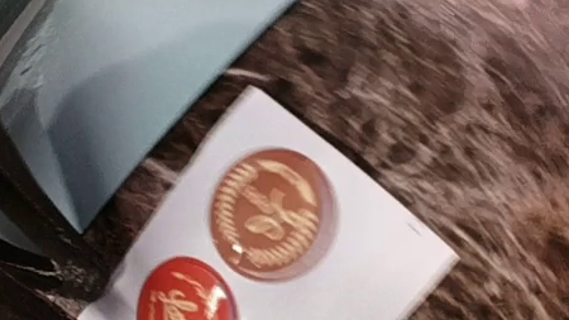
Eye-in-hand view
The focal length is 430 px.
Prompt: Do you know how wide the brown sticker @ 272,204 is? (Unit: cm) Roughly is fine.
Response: About 3 centimeters.

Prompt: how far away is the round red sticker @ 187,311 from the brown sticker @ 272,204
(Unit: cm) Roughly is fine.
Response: 4 centimeters or so.

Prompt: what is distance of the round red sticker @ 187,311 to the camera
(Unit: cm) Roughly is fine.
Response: The round red sticker @ 187,311 sits about 11 centimeters away.

